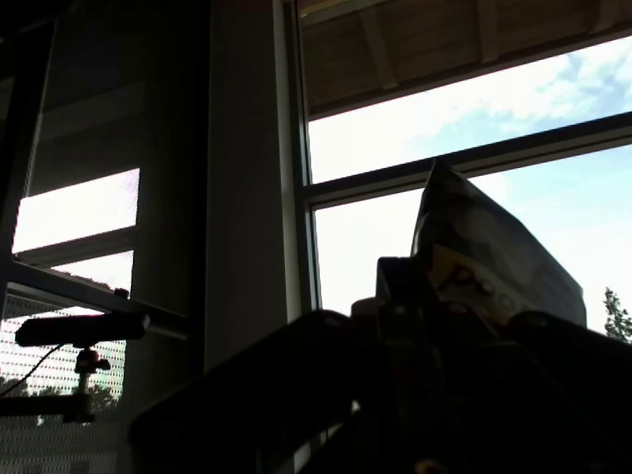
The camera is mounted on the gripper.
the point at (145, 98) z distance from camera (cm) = 137.7
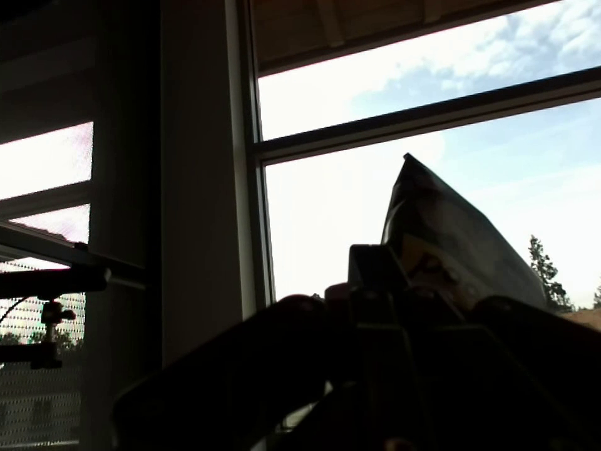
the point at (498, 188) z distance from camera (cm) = 144.3
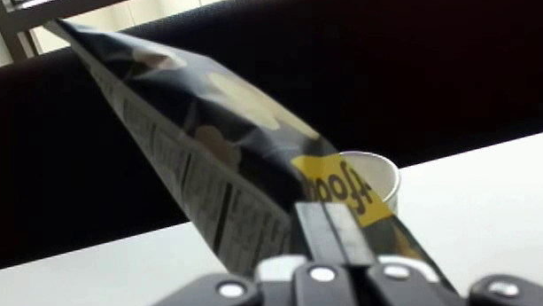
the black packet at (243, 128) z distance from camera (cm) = 18.4
